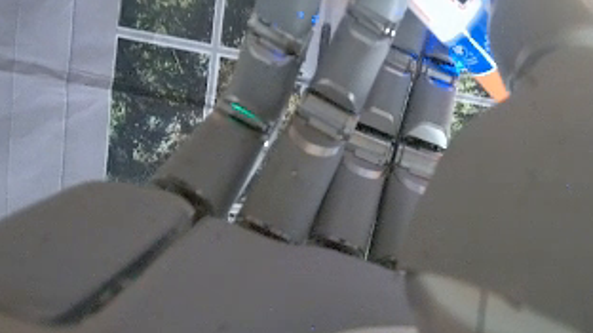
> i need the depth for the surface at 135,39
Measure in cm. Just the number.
59.8
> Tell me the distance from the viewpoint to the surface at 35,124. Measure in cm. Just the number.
62.4
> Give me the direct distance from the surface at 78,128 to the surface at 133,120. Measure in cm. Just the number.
6.2
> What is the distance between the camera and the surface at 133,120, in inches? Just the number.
24.3
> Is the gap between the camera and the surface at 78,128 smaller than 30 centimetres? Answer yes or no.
No.
